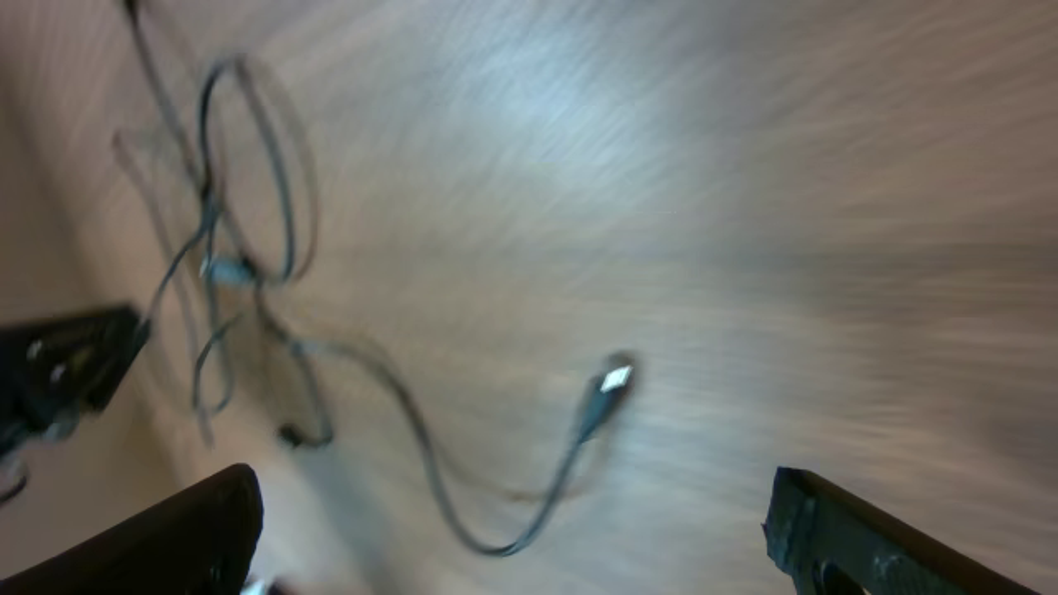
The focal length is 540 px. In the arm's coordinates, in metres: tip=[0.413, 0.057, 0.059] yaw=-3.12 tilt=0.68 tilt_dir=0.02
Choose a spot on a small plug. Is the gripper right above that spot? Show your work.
Small plug: at (612, 385)
Where the gripper would land: (687, 343)
Error right in the picture ≈ -0.023 m
Error up in the picture ≈ -0.024 m
Picture right, in the arm's axes = (cos(yaw), sin(yaw)) = (cos(-3.12), sin(-3.12)) = (-1.000, -0.022)
Picture up, in the arm's axes = (-sin(yaw), cos(yaw)) = (0.022, -1.000)
Move = error right * picture right + error up * picture up = -0.023 * (-1.000, -0.022) + (-0.024) * (0.022, -1.000) = (0.022, 0.025) m
New position = tip + move = (0.413, 0.057) + (0.022, 0.025) = (0.435, 0.082) m
Length of the move = sqrt(0.022^2 + 0.025^2) = 0.033 m
Lined up (within 0.02 m)? 0.033 >= 0.02, so no
